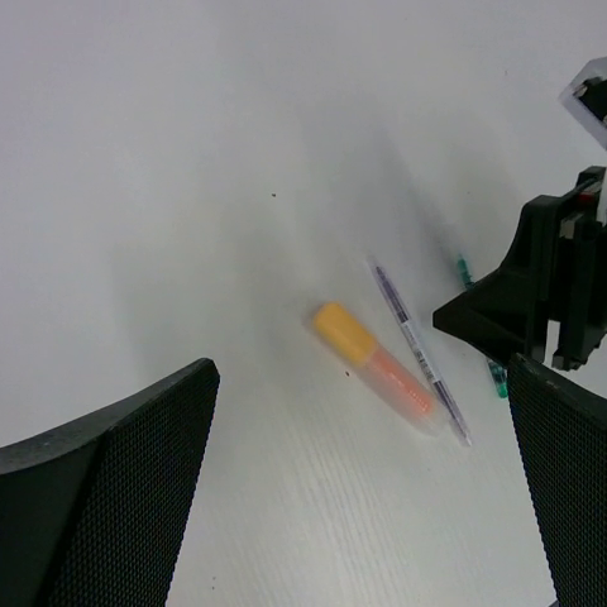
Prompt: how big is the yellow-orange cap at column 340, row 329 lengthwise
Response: 4.6 centimeters

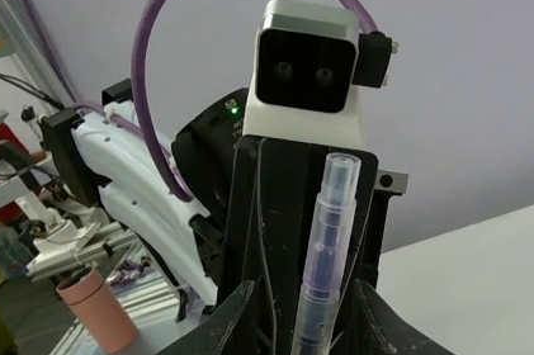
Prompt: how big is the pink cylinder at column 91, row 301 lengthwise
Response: 13.2 centimeters

